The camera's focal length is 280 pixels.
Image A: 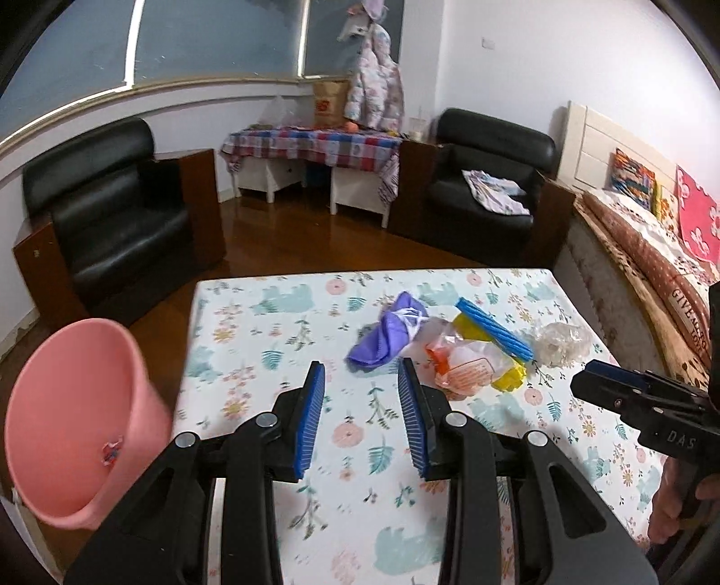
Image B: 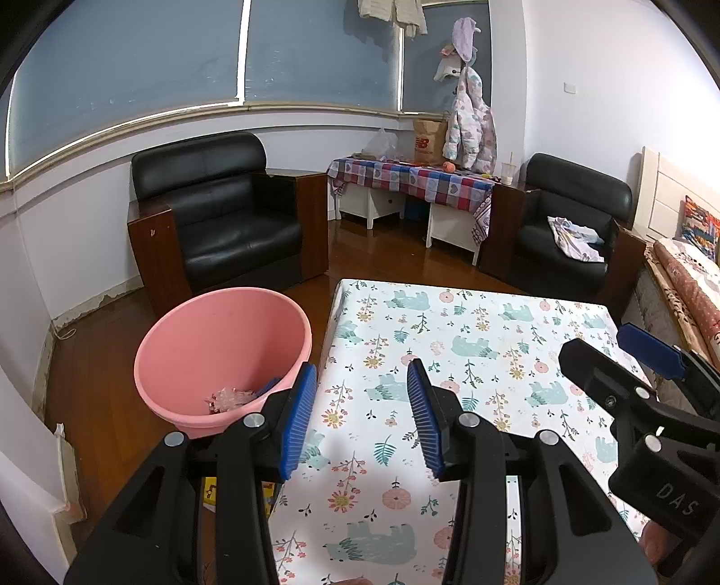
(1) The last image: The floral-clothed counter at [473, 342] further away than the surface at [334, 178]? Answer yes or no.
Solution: No
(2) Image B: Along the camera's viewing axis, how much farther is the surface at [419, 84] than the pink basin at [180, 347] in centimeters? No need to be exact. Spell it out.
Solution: One hundred sixty-two centimetres
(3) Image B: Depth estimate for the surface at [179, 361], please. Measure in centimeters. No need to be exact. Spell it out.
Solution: Thirty-three centimetres
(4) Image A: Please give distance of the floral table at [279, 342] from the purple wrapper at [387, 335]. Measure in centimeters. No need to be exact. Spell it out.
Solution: Ten centimetres
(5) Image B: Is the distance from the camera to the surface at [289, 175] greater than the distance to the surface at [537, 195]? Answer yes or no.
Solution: No
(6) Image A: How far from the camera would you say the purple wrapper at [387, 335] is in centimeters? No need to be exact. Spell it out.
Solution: Twenty-four centimetres
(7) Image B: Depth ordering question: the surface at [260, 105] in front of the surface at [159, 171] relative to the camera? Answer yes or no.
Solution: No
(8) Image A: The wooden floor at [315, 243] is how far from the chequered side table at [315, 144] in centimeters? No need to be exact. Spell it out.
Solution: Sixty-one centimetres
